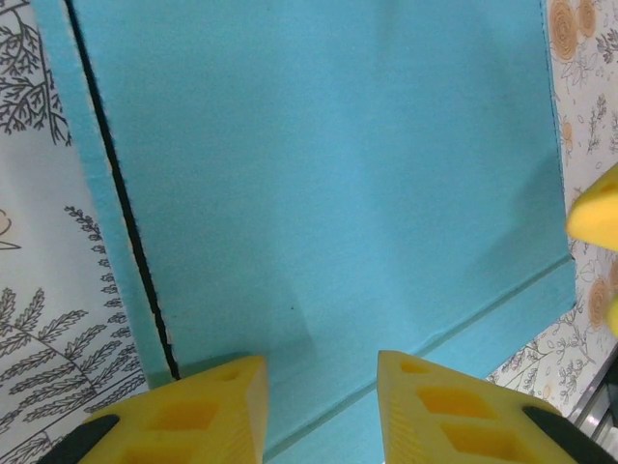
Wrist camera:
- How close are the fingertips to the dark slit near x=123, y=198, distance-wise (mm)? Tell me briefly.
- The gap between the jaw tips and the dark slit near x=123, y=198 is about 61 mm.
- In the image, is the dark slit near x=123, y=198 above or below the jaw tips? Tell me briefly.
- The dark slit near x=123, y=198 appears above the jaw tips in the image.
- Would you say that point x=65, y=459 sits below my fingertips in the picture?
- Yes.
